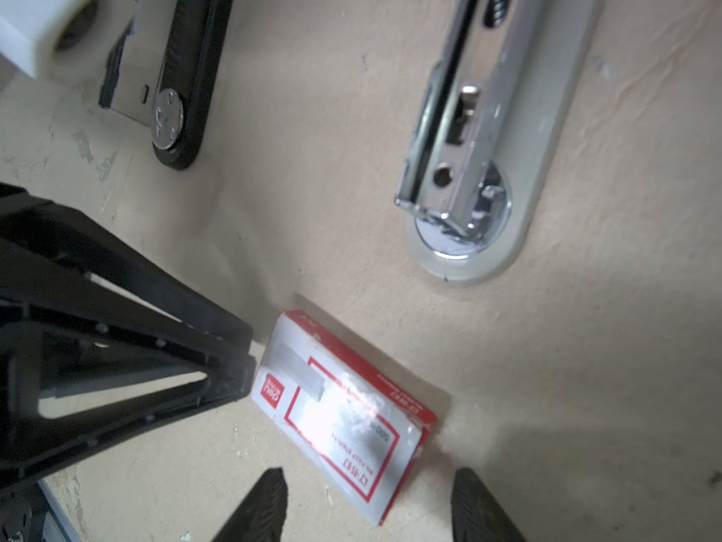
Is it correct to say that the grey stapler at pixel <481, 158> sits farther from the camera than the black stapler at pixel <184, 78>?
no
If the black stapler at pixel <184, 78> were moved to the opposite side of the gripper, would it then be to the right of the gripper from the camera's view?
yes
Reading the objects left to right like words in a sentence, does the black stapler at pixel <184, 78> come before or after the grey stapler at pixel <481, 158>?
before
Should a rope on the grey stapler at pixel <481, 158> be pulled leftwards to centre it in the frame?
yes
